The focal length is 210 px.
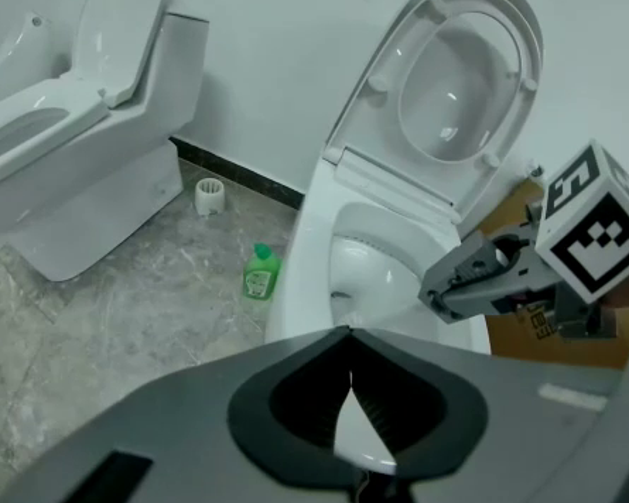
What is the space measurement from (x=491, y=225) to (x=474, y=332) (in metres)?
0.667

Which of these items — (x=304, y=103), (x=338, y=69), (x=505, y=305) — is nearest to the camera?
(x=505, y=305)

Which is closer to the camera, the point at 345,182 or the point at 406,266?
the point at 345,182

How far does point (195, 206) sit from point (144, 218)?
190mm

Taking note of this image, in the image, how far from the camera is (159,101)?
39.8 cm

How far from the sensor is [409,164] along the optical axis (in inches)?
15.87

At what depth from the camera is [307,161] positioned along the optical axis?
0.771 meters

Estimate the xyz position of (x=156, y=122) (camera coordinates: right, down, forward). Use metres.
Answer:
(-0.424, -0.318, 0.437)

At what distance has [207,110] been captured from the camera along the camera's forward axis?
2.291 ft

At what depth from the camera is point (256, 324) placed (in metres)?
0.598

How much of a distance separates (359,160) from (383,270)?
274mm

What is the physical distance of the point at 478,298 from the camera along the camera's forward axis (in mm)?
162

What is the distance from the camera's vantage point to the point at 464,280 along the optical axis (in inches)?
7.25

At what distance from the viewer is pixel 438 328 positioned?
0.342 metres

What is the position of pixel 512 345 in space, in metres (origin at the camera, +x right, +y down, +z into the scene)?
(0.583, 0.310, 0.472)

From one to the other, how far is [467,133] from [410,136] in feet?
0.463

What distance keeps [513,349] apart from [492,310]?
0.585m

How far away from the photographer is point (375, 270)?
1.705ft

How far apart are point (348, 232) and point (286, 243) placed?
1.273 feet

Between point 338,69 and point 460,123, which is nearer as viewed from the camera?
point 460,123

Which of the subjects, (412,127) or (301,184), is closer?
(412,127)

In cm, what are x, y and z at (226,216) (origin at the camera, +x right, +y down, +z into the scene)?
(-33.5, -12.6, 78.8)

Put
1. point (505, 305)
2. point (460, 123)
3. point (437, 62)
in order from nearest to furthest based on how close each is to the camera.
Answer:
point (505, 305) → point (437, 62) → point (460, 123)
